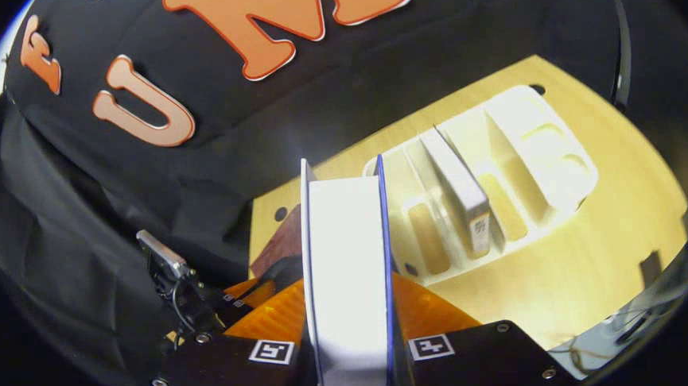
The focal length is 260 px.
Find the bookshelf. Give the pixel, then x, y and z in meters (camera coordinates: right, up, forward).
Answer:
(546, 161), at (0.320, 0.045, 0.308)

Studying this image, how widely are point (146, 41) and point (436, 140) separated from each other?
55.0cm

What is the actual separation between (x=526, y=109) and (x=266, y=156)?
2.140 feet

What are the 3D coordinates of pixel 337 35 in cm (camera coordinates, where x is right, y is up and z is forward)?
(-1.1, 32.6, 38.4)

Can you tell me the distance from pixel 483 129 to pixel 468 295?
0.359 meters

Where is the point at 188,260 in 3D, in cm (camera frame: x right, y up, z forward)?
(-60.4, -31.8, 84.2)

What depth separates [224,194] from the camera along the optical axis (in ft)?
2.670

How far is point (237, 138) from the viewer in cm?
60.0

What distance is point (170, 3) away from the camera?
0.225m

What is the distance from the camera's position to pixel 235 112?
510 mm

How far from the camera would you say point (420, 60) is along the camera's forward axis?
19.18 inches

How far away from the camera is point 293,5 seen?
30.4 centimetres

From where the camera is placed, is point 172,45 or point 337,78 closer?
point 172,45

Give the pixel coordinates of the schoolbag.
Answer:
(279, 244)

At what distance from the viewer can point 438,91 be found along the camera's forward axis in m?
0.615

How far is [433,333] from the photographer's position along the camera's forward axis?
0.269ft

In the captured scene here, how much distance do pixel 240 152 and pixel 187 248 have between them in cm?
52.5

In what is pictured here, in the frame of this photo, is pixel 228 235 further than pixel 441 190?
Yes

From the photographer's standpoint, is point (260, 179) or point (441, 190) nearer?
point (441, 190)
